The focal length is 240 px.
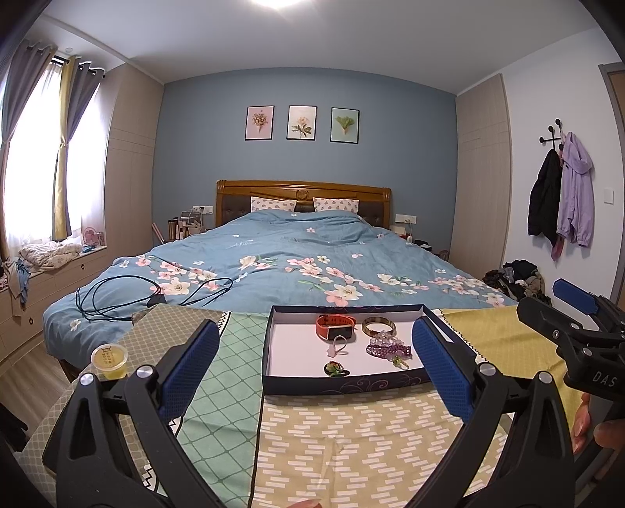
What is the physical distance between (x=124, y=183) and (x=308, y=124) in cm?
205.8

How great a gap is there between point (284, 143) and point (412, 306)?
2.311 meters

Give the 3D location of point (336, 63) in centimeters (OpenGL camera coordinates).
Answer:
(22.4, 203.6, -200.3)

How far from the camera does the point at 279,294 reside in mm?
654

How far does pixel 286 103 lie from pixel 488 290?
8.124 feet

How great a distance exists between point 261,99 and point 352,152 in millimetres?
1162

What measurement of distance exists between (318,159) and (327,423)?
2.442 meters

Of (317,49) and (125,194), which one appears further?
(125,194)

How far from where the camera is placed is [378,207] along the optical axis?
2375mm

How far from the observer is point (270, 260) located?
0.940m

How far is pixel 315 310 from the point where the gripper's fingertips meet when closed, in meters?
0.304

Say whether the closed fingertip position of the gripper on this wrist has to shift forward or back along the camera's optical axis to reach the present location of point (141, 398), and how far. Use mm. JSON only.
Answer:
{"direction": "back", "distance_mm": 83}

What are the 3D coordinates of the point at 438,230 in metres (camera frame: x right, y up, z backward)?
(1.437, 0.248, -2.557)

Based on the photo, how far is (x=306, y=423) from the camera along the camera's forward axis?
0.681 ft

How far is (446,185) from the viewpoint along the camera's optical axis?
243.3 cm

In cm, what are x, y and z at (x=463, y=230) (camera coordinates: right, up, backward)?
(165.1, 23.6, -231.5)

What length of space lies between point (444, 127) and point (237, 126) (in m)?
2.385

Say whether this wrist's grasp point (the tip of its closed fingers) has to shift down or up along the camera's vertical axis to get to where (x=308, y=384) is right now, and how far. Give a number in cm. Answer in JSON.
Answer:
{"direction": "down", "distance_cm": 11.7}

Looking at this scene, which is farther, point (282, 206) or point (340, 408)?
point (282, 206)

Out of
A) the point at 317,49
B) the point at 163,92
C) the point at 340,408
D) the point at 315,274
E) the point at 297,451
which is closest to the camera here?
the point at 297,451

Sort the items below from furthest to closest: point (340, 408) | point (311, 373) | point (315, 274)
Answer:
point (315, 274) → point (311, 373) → point (340, 408)

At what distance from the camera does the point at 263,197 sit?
7.631ft

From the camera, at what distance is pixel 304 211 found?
2315 mm

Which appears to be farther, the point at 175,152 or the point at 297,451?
the point at 175,152

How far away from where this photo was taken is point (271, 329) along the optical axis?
379 millimetres

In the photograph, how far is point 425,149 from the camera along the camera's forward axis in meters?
2.341

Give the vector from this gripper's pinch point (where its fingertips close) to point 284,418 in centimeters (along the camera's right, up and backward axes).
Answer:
(-3.3, -14.4, -8.2)
